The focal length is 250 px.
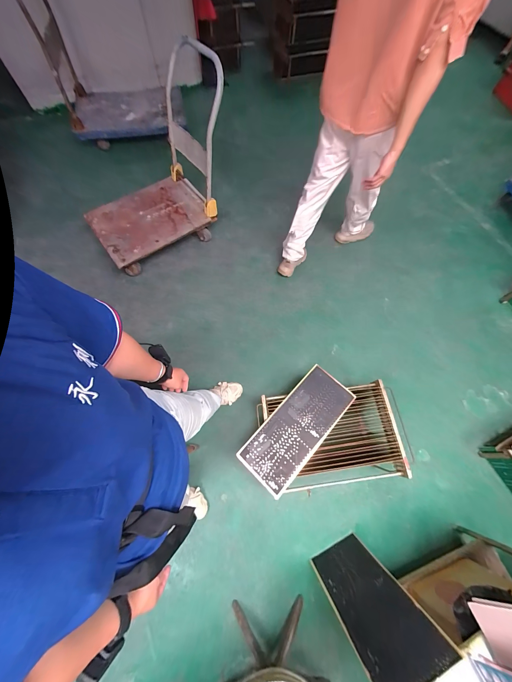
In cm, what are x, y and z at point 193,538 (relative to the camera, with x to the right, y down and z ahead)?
(-27.1, 85.0, 105.7)

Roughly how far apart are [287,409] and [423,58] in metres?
1.219

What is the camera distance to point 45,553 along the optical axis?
175 millimetres

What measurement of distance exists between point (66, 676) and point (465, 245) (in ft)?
8.158

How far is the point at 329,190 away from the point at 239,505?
1549 mm

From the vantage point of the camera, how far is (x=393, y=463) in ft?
3.446

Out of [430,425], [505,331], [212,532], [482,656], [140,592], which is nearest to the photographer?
[140,592]

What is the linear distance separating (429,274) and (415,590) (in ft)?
5.527

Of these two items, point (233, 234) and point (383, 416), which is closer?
point (383, 416)

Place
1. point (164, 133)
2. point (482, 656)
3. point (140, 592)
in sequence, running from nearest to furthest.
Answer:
point (140, 592) → point (482, 656) → point (164, 133)

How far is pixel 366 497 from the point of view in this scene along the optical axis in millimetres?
1135

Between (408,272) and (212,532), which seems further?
(408,272)

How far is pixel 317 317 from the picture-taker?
146.4 cm

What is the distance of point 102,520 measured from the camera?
8.69 inches

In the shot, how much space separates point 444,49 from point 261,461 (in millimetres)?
1420

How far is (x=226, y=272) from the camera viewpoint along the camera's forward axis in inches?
61.53

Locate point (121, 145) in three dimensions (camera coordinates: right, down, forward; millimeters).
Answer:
(-1107, -1614, 2018)

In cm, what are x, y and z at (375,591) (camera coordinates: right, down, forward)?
(40.2, 84.5, 82.6)

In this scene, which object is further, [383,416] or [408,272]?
[408,272]

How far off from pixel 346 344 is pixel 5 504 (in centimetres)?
141.4

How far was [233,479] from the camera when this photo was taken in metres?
1.147

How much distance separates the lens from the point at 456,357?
4.623 feet

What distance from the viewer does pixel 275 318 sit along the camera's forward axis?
1.472 metres
